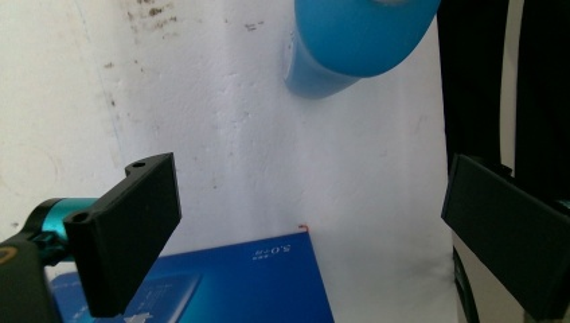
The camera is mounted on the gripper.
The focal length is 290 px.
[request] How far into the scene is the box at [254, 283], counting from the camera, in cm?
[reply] Approx. 20.8 centimetres.
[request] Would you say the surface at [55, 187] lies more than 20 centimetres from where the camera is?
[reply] Yes.
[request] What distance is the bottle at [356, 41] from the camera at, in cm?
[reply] Approx. 9.7 centimetres.
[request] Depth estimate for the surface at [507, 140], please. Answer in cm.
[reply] Approx. 32.7 centimetres.
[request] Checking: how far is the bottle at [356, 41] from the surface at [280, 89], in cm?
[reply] Approx. 16.6 centimetres.
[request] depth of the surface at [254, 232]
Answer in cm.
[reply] Approx. 28.0 centimetres.
